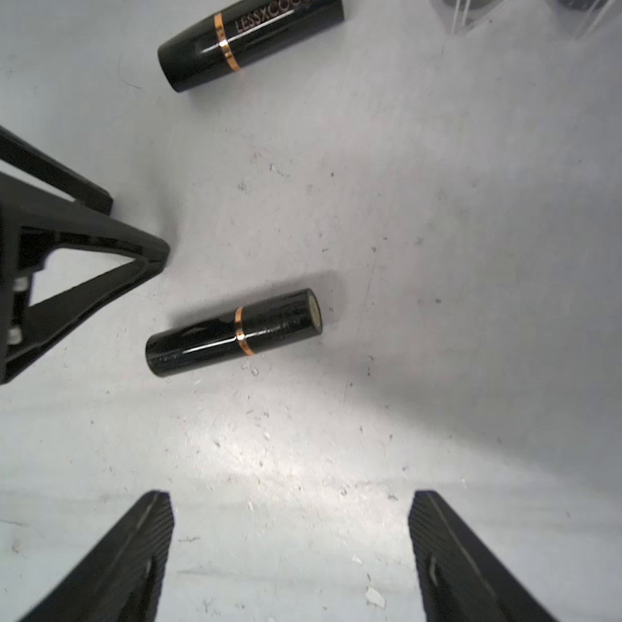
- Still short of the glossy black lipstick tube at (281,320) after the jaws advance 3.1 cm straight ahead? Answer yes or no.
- Yes
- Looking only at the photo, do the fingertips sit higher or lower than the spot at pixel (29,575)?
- The fingertips are higher in the photo.
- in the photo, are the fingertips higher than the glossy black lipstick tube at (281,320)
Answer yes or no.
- No.
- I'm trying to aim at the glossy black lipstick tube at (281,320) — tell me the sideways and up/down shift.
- Go 0.4 cm to the left and 2.4 cm up.
